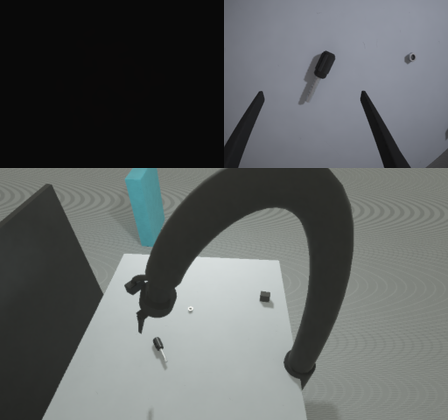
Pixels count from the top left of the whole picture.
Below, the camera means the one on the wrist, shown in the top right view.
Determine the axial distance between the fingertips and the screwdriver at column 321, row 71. 11.1 cm
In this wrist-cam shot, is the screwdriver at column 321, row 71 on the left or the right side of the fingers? Right
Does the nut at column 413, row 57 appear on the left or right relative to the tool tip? Right
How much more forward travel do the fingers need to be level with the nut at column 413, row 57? 13.1 cm
